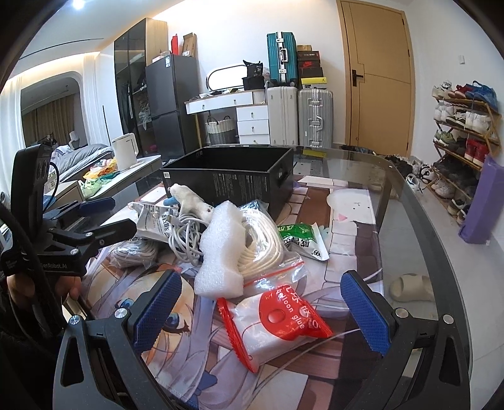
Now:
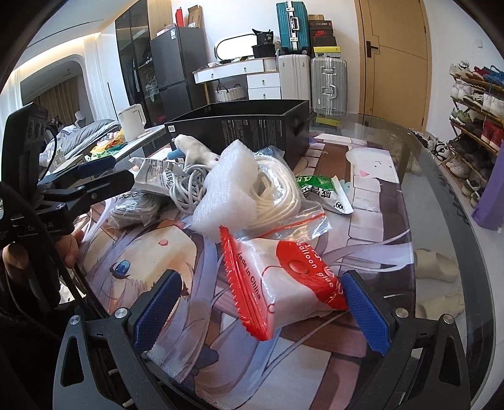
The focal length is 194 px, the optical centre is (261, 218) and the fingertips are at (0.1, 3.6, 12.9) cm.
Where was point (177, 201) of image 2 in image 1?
[175, 250]
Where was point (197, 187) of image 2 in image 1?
[191, 234]
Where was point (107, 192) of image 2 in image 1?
[113, 239]
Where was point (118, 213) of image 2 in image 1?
[121, 256]
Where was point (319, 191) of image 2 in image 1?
[298, 242]
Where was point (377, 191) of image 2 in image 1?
[353, 235]
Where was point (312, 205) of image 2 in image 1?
[293, 255]
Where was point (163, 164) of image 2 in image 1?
[159, 210]
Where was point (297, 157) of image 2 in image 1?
[281, 204]
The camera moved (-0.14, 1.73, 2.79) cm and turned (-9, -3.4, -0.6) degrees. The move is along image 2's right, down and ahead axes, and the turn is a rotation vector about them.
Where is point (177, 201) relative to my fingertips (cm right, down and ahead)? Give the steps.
Match in image 1: (175, 250)
Lens distortion: too large to triangulate
Depth ≈ 14.8 cm
Right of the camera ≈ -6.9 cm
Down from the camera ≈ -1.4 cm
From the fingertips = (right, down, depth) - fingertips = (-6.9, -1.4, 14.8) - (0.1, 3.6, 12.9) = (-7.0, -5.0, 1.9) cm
Between the fingers? no
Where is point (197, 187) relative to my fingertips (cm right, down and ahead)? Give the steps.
Match in image 1: (191, 234)
Lens distortion: too large to triangulate
Depth ≈ 15.6 cm
Right of the camera ≈ -5.4 cm
Down from the camera ≈ -2.6 cm
From the fingertips = (right, down, depth) - fingertips = (-5.4, -2.6, 15.6) - (0.1, 3.6, 12.9) = (-5.5, -6.2, 2.7) cm
Between the fingers? no
